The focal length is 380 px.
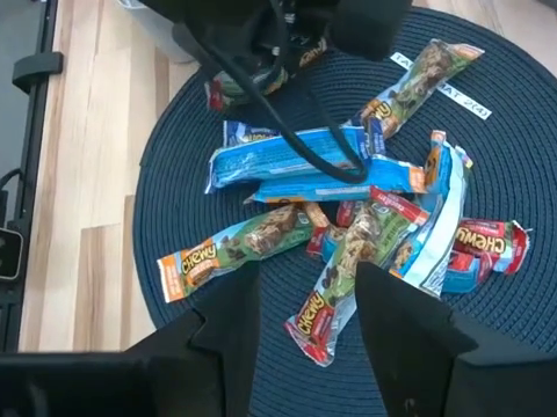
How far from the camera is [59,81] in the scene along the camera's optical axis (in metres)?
0.404

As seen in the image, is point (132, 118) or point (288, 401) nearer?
point (288, 401)

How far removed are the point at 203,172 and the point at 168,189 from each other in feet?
0.116

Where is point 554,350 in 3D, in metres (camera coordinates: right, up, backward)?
(0.184, -0.095, -0.251)

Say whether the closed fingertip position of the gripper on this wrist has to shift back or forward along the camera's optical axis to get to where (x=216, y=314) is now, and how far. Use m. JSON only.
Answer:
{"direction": "back", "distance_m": 0.038}

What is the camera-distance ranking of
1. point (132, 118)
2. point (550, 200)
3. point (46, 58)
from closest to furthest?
point (550, 200) < point (132, 118) < point (46, 58)

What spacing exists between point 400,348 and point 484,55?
1.089ft

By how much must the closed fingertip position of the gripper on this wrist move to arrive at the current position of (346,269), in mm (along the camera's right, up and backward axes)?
(36, -21, -138)

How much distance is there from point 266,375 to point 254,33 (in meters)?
0.233

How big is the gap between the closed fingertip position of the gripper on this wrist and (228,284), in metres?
0.030

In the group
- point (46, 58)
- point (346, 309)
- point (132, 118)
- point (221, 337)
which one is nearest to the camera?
point (221, 337)

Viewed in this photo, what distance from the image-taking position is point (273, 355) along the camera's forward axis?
281mm

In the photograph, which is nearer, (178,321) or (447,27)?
(178,321)

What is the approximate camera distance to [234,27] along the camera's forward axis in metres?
0.211

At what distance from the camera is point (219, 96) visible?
13.06 inches

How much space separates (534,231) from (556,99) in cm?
11.3

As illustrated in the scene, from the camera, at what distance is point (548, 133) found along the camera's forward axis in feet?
0.967

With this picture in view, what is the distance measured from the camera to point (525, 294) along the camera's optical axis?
26.4 cm

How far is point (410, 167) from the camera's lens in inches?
10.81

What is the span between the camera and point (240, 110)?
13.42 inches

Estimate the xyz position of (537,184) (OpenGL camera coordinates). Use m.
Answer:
(0.195, 0.018, -0.285)

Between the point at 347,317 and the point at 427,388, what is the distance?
205 millimetres

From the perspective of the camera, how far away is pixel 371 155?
0.281 metres

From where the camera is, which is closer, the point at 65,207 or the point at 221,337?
the point at 221,337

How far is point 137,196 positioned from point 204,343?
30.6 cm

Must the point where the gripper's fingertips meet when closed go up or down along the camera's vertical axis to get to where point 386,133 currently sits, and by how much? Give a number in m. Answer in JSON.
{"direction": "up", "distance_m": 0.080}

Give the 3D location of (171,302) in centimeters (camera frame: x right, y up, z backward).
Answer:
(-8.8, -7.7, -30.5)
